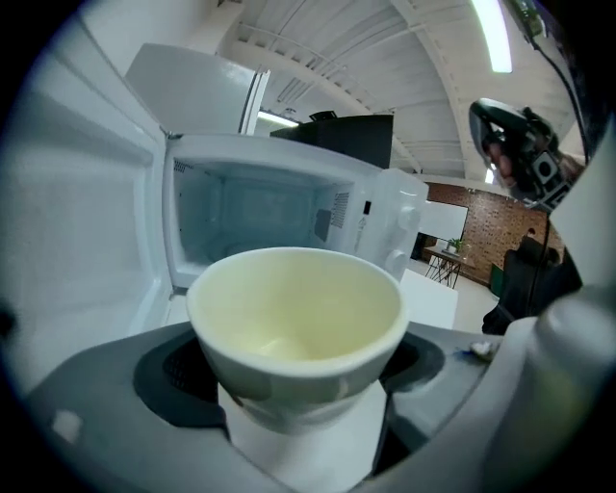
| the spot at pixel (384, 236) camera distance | 22.7 cm. |
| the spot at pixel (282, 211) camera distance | 45.5 cm. |
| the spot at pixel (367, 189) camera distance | 22.3 cm. |
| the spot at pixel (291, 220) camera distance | 47.0 cm. |
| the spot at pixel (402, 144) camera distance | 288.9 cm. |
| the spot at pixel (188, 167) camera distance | 18.1 cm. |
